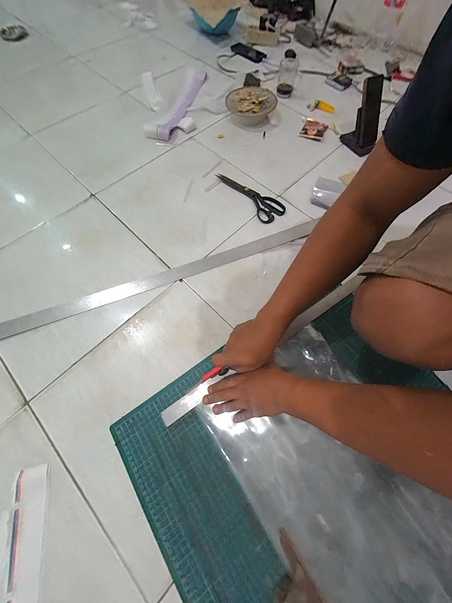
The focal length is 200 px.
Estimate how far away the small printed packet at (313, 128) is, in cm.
72.9
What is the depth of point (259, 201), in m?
0.606
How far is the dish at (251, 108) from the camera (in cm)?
74.7
